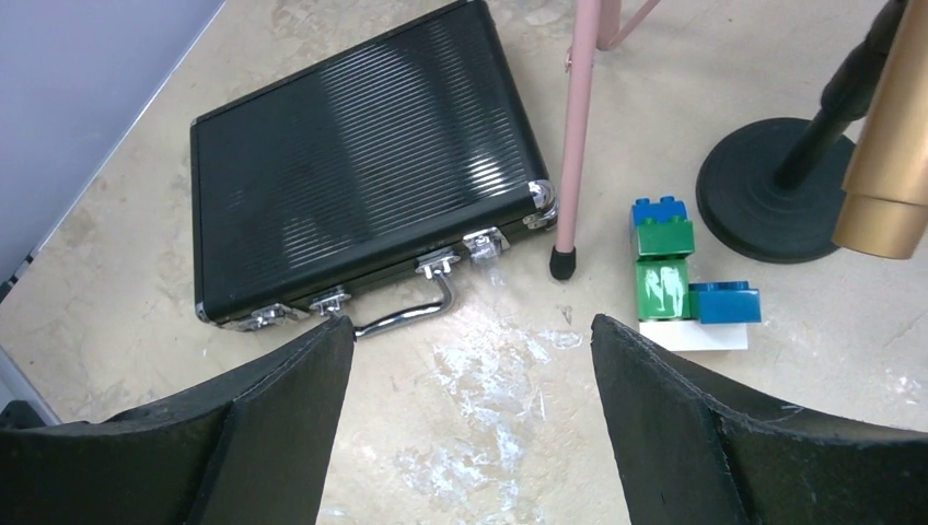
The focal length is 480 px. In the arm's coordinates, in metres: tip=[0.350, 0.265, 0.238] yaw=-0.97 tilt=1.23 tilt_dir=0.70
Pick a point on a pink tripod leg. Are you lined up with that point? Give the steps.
Pink tripod leg: pixel (565, 251)
Going straight down, the gripper lands at: (555, 419)
Gap right in the image ≈ 0.021 m
Gap up in the image ≈ 0.113 m
Image right, in the arm's axes = (cos(yaw), sin(yaw)) = (cos(-0.97), sin(-0.97)) = (0.565, -0.825)
Image up, in the arm's axes = (-sin(yaw), cos(yaw)) = (0.825, 0.565)
Move = gap right × image right + gap up × image up = 0.021 × (0.565, -0.825) + 0.113 × (0.825, 0.565) = (0.105, 0.047) m
Goal = tip + move = (0.350, 0.265) + (0.105, 0.047) = (0.455, 0.312) m
Distance to move = √(0.105² + 0.047²) = 0.115 m
Lined up (within 0.02 m)? 0.115 ≥ 0.02, so no
